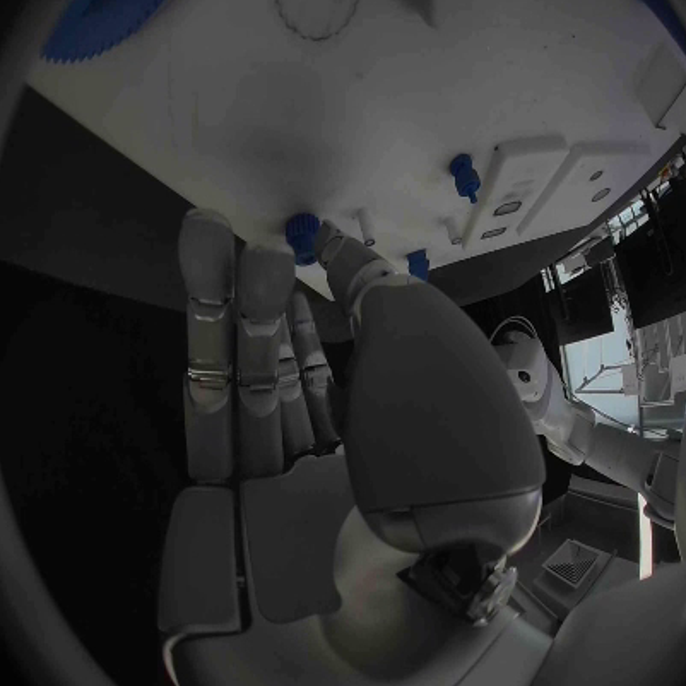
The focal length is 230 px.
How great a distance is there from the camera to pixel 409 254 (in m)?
0.204

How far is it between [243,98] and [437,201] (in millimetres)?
125

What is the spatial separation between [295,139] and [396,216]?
88 mm

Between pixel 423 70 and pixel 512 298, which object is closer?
pixel 423 70

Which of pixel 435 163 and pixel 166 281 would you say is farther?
pixel 166 281

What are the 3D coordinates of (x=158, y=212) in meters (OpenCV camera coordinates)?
(-0.100, -0.052, 0.091)

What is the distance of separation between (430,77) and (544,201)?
15.1cm

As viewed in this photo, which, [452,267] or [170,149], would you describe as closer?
[170,149]

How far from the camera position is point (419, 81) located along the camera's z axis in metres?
0.059

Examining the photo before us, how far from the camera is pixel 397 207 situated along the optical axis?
0.446 feet

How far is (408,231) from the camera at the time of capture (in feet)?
0.546

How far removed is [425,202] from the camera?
13.4cm

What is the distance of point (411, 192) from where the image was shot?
0.403 feet

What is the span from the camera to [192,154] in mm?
69

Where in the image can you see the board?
(466, 62)

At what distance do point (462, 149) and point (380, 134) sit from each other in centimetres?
4.9

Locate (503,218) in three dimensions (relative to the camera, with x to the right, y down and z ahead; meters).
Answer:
(0.131, -0.080, 0.147)

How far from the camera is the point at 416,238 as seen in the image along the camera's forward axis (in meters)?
0.179
